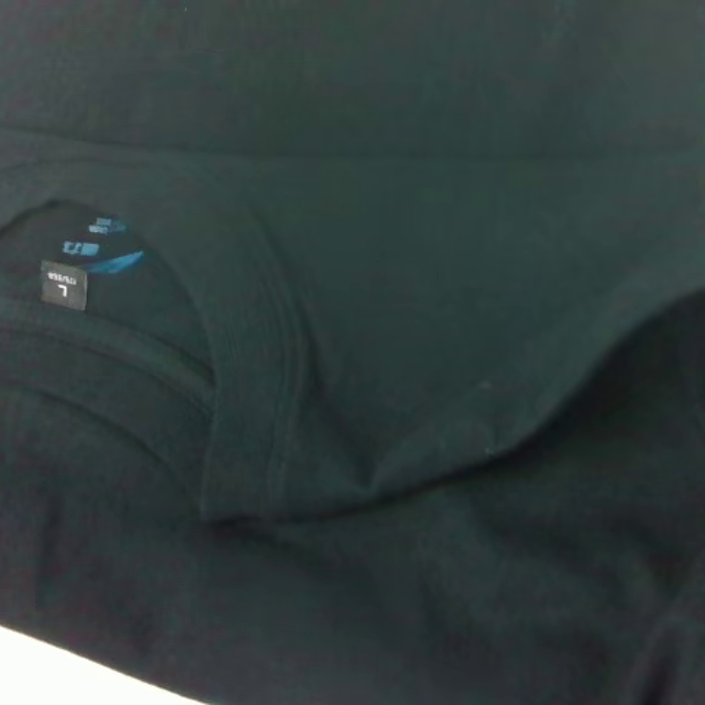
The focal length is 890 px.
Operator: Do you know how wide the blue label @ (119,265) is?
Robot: Close to 2.1 cm.
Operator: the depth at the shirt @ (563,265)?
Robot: The camera is 25.2 cm from the shirt @ (563,265).
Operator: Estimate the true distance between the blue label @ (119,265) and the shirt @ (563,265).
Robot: 15.1 cm
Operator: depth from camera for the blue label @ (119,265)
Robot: About 30.3 cm from the camera.
